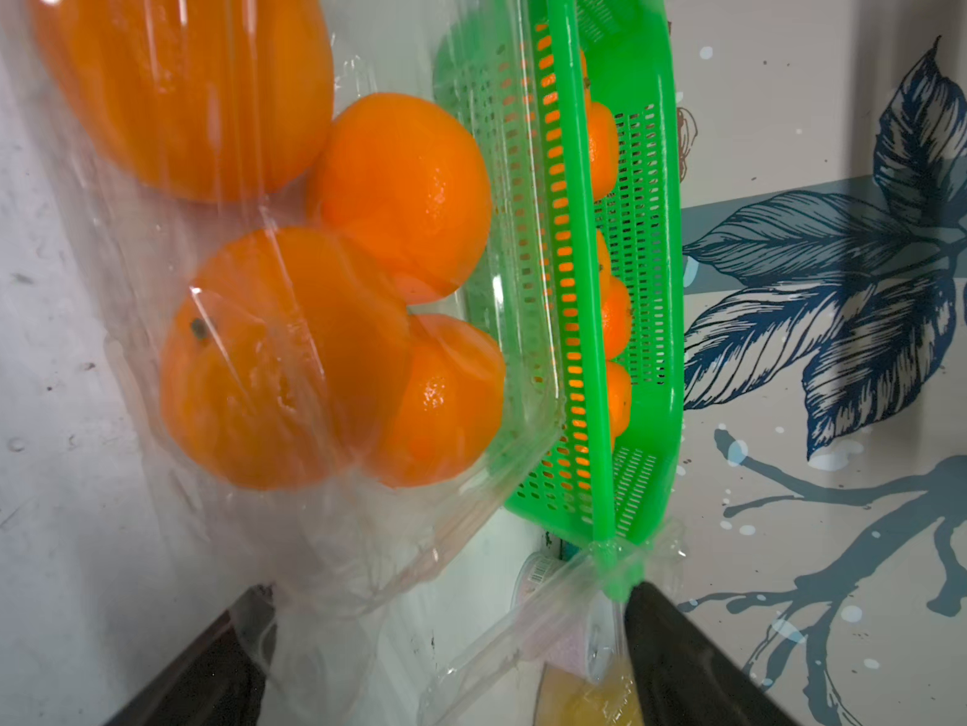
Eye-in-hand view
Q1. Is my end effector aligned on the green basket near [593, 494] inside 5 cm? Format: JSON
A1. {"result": false}

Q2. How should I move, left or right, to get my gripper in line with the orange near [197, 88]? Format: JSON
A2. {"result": "left"}

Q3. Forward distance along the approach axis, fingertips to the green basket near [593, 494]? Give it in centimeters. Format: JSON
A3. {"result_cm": 10.8}

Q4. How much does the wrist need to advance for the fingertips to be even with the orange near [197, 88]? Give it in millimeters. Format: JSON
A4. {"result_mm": 56}

